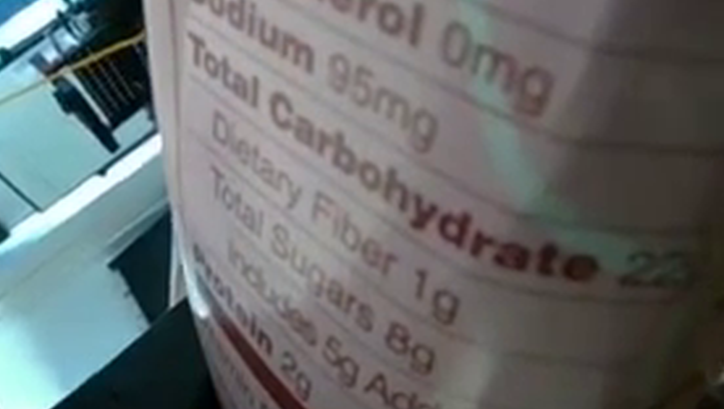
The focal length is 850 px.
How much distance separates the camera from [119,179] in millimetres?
4605

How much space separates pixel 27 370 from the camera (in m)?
4.253

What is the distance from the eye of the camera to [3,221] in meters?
4.432

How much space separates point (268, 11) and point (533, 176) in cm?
2.1

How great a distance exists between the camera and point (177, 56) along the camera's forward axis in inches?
2.56

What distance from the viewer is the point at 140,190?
15.163 feet

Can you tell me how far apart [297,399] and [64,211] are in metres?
4.698

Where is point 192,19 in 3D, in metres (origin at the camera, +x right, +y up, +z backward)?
(-0.013, 0.014, -0.062)

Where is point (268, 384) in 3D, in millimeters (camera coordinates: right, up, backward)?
(-8, -15, -71)

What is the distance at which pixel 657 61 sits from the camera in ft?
0.146

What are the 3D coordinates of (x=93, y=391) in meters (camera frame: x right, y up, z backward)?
(-0.023, -0.016, -0.071)

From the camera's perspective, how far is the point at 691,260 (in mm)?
52

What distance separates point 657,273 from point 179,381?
41 millimetres

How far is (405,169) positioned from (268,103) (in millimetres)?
12

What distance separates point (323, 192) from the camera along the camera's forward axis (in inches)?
2.31

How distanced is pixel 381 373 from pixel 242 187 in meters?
0.017

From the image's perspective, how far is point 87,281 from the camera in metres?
4.472
